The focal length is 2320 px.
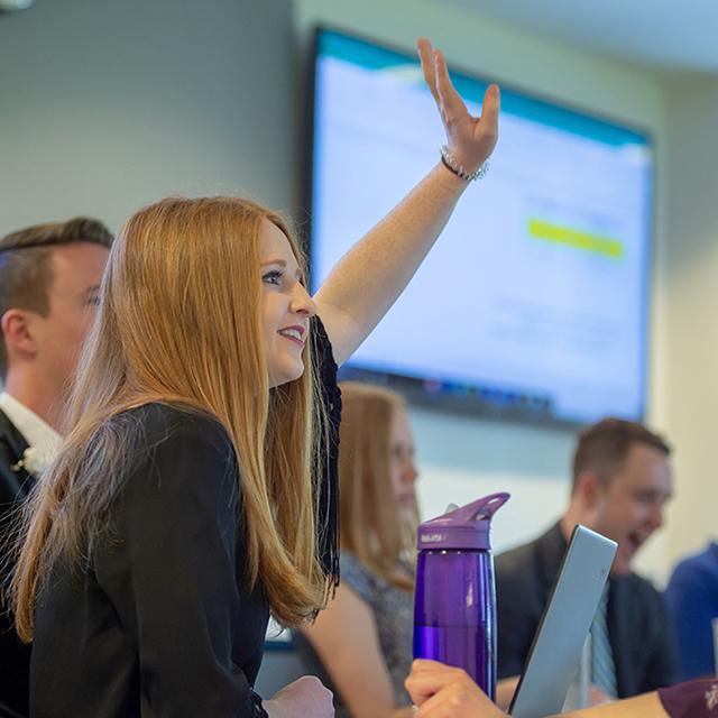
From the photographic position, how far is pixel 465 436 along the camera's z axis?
6.31m

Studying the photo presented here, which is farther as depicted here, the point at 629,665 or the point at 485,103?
the point at 629,665

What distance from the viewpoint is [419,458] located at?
20.0ft

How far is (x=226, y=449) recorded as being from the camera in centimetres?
209

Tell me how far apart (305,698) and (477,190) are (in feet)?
13.6

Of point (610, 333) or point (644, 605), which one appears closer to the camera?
point (644, 605)

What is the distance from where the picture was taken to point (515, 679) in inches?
165

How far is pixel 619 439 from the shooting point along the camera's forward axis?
5575 mm

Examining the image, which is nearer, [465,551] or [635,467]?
[465,551]

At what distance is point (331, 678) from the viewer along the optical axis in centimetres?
424

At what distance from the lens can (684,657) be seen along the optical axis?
595 cm

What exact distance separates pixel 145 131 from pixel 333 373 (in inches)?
99.8

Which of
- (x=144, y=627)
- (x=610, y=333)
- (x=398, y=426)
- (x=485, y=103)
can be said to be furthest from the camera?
(x=610, y=333)

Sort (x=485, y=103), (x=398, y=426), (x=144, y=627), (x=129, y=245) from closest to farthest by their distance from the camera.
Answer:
(x=144, y=627)
(x=129, y=245)
(x=485, y=103)
(x=398, y=426)

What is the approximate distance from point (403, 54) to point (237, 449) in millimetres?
3954

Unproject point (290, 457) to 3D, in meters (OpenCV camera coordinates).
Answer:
(-0.07, 0.10, 2.47)

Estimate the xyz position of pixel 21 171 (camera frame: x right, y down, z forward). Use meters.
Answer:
(-0.70, -0.39, 4.78)

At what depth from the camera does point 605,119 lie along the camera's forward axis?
694 centimetres

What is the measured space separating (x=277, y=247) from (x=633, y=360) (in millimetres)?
4708

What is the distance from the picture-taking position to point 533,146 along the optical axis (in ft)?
21.6

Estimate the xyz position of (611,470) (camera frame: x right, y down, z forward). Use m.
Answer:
(0.60, 0.27, 5.51)

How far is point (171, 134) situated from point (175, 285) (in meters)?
3.06

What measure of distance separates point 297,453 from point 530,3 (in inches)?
159
